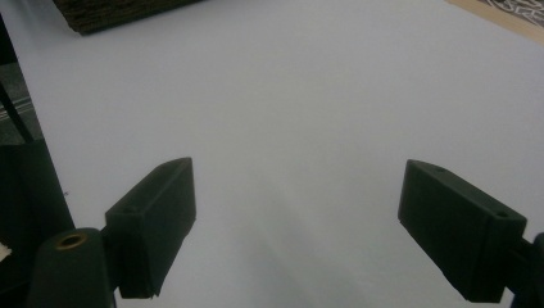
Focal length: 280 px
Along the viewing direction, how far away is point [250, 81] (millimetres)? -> 277 mm from the camera.
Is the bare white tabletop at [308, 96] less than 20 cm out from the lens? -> nope
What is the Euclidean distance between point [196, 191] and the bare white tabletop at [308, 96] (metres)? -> About 0.136 m.
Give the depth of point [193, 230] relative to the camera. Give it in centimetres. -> Roughly 18.7 cm.
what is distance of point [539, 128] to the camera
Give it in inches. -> It's about 9.6 in away.
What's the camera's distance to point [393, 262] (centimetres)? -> Estimated at 17.7 cm.
